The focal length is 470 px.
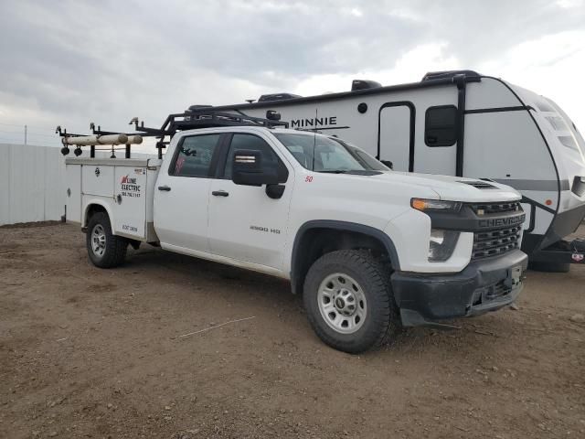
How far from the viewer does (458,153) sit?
277 inches

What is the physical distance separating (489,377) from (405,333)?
100cm

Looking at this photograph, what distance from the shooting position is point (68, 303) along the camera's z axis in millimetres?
5223

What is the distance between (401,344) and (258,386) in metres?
1.52

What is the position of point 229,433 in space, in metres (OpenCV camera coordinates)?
(-0.37, 1.27, 2.79)

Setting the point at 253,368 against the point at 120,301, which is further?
the point at 120,301

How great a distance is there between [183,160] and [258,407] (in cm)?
343

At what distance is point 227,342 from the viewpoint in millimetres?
4176

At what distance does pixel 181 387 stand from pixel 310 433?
1.04 m

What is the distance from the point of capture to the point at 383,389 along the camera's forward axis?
3.41 m

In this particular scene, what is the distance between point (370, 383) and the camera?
3.49m

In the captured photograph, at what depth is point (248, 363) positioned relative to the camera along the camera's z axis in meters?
3.75

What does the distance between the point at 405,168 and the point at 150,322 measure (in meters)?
4.72

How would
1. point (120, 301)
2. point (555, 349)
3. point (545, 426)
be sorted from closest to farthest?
point (545, 426)
point (555, 349)
point (120, 301)

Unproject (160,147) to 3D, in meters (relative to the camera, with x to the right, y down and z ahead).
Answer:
(-1.98, -1.08, 7.07)

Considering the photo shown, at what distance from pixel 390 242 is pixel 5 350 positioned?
327cm

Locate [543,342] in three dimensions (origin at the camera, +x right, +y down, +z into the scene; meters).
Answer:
(2.35, 1.15, 4.41)

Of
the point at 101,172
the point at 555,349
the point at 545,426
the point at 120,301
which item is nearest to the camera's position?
the point at 545,426

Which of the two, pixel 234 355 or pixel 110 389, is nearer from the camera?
pixel 110 389

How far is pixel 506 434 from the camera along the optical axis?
2850 mm

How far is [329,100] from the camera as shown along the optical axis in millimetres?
8461

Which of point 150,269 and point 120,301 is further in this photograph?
point 150,269

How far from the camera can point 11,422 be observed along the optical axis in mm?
2848
